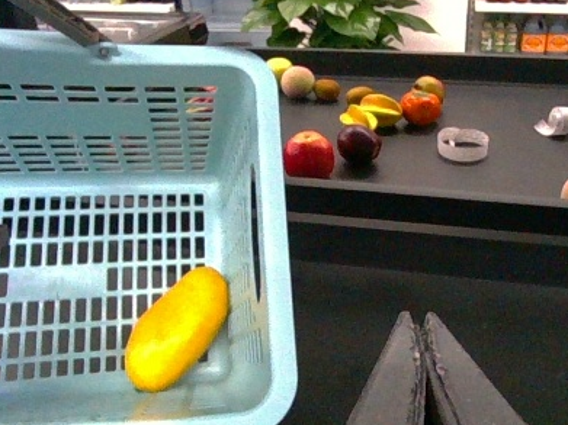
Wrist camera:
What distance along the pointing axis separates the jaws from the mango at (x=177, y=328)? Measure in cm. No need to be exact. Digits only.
30
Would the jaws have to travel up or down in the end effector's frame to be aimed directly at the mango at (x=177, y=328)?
down
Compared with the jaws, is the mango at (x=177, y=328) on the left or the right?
left
